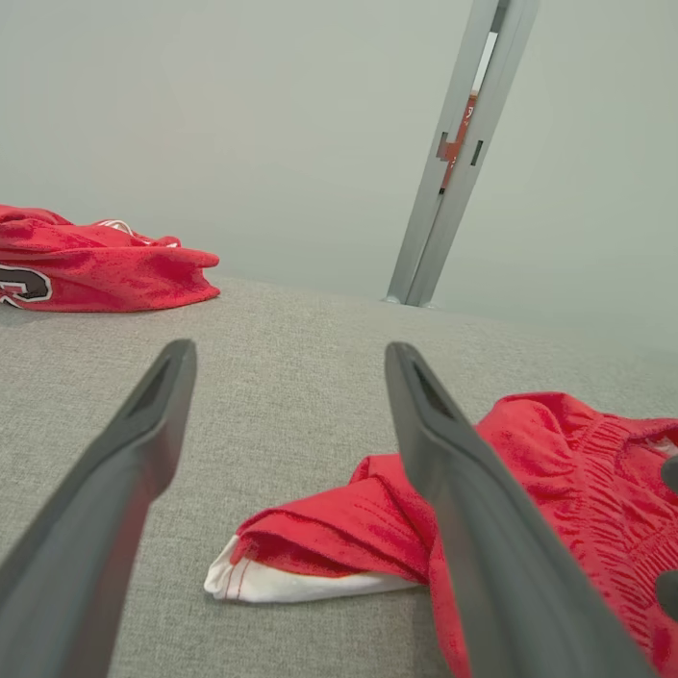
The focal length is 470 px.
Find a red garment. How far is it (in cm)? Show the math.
Position in the image: (30, 261)
Endpoints: (62, 311), (75, 226)
Span in pixels = √((75 − 62)² + (311 − 226)²) = 86 px
Physical span ≈ 6.5 cm
Distance = focal length × physical span / span in pixels = 470 × 6.5 / 86 = 35.5 cm
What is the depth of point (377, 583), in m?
0.20
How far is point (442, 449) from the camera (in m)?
0.07
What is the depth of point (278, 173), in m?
0.69
